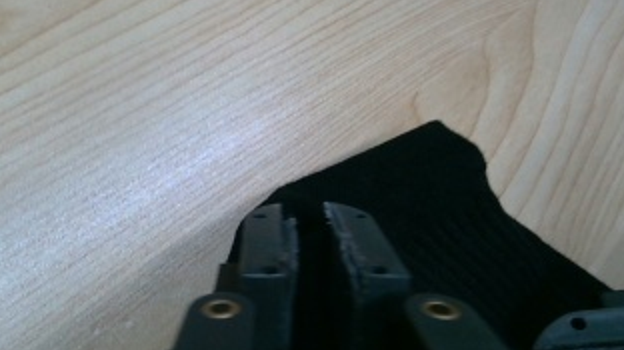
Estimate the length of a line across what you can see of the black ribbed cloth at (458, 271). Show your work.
True size ≈ 6.7 cm
Edges: (355, 159), (529, 347)
Apparent size = √((529 - 355)² + (347 - 159)²) = 256 px
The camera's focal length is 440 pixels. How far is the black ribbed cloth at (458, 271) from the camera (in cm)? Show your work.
Depth = focal length · true size / apparent size = 440 · 6.7 / 256 = 11.5 cm
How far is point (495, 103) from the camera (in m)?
0.169
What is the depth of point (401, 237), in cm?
11.8
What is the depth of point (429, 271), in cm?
11.5
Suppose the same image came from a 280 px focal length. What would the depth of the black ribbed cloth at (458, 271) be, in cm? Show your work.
Depth = focal length · true size / apparent size = 280 · 6.7 / 256 = 7.3 cm
